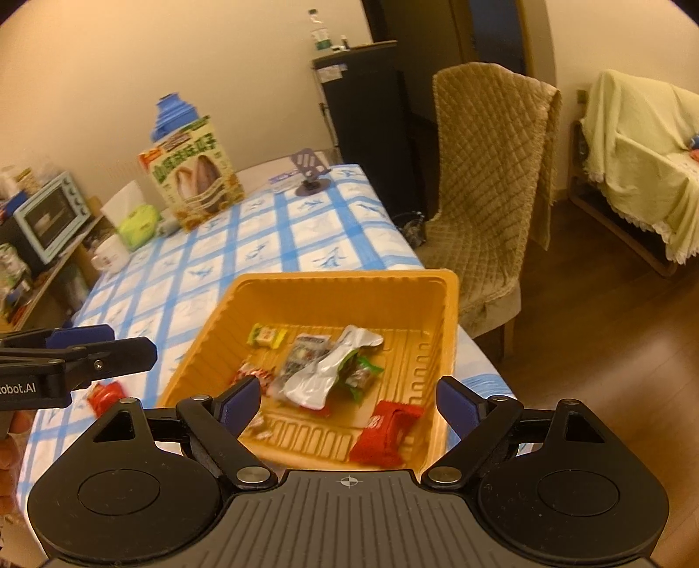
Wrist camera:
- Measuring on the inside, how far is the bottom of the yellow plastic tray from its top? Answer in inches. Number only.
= 2.6
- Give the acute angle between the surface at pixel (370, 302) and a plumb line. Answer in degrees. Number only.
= 14
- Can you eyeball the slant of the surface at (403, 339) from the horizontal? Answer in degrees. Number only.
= 2
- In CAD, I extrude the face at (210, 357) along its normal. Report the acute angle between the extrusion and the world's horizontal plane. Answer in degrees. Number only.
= 15
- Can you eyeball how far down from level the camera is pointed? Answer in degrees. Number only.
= 39
